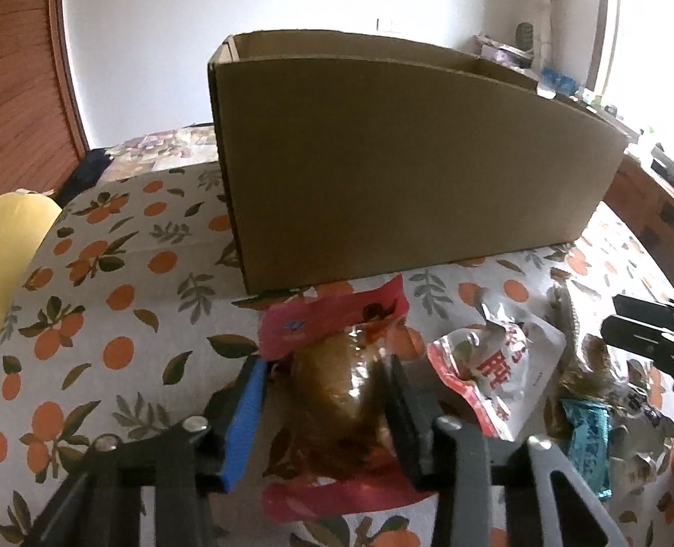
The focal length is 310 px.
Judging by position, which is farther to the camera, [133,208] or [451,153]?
[133,208]

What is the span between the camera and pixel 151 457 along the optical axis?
0.057m

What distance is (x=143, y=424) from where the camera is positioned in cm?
11.2

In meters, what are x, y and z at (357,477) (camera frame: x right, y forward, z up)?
(0.007, 0.084, -0.065)

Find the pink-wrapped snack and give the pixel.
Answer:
(338, 388)

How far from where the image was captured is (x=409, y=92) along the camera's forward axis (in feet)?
0.341

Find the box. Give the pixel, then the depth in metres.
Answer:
(404, 160), 0.129 metres

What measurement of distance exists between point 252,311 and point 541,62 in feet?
7.285

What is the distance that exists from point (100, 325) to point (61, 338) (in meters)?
0.033

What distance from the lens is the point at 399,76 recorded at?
0.098 meters

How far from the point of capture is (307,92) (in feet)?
0.313

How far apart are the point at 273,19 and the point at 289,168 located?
1860 millimetres

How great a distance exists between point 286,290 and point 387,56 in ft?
0.944

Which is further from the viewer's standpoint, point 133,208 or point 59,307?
point 133,208

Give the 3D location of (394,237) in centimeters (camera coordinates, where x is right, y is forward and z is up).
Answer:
(3.1, 16.7, 1.9)

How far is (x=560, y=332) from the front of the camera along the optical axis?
14.8 centimetres

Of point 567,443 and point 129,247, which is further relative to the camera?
point 129,247

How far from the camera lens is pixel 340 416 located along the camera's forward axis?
0.088 metres

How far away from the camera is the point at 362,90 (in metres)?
0.100
